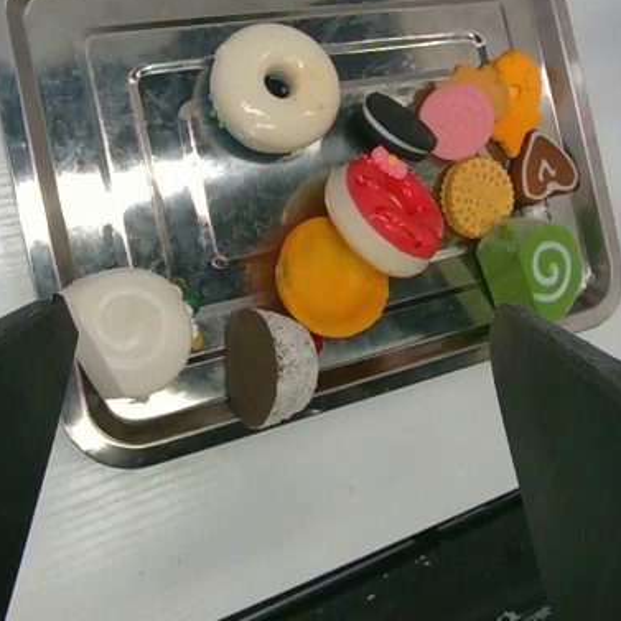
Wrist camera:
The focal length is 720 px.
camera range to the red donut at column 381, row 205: 35 cm
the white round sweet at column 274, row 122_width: 7 cm
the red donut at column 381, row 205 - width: 6 cm
